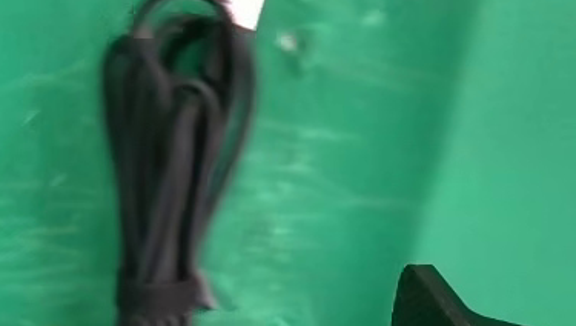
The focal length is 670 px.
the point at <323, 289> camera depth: 22.7 centimeters
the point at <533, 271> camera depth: 24.1 centimeters
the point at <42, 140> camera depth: 20.5 centimeters
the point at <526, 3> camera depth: 23.0 centimeters
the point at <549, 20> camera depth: 23.2 centimeters
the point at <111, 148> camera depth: 20.3 centimeters
